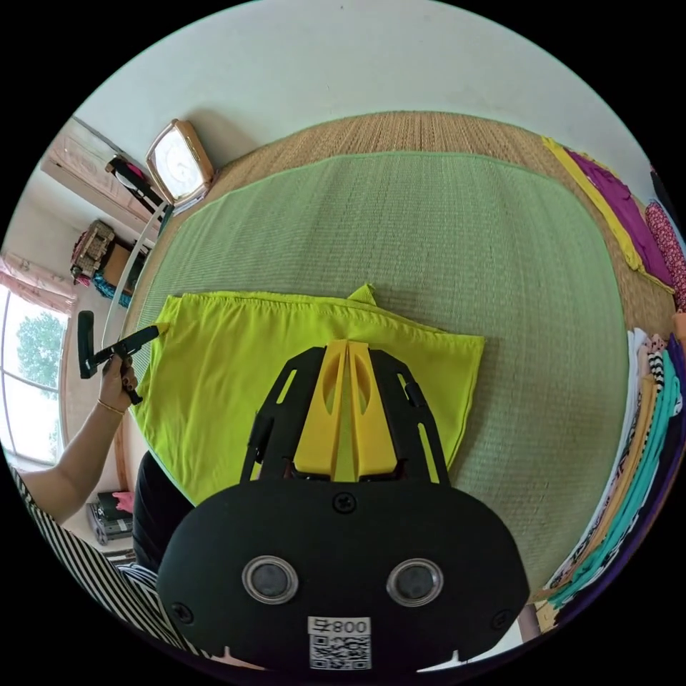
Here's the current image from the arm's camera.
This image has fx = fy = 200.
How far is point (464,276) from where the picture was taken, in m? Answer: 0.191 metres.
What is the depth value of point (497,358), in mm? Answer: 163 millimetres.
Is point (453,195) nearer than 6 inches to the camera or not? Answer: No.
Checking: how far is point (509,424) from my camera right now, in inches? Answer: 5.7 inches.
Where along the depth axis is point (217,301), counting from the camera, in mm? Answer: 309 millimetres.
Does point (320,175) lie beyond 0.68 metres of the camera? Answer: No.
